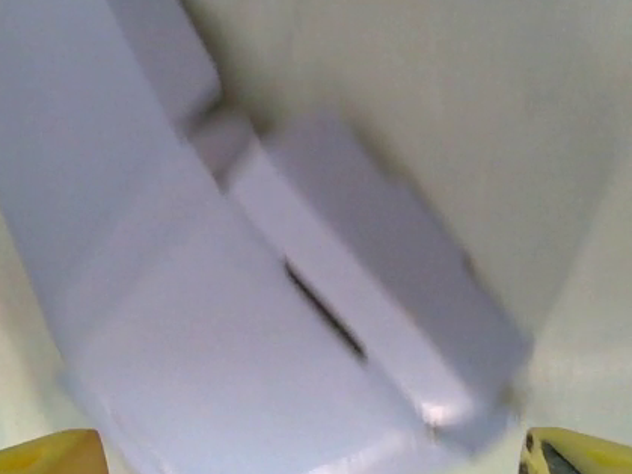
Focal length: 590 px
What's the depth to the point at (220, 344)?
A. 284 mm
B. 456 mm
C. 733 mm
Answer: A
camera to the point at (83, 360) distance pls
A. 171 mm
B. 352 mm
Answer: B
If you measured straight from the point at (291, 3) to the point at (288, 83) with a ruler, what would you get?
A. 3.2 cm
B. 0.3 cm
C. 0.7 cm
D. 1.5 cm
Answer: A
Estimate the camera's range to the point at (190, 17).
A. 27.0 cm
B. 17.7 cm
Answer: A
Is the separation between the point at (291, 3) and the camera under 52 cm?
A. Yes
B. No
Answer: A
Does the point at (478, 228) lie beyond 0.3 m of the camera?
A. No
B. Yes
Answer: A
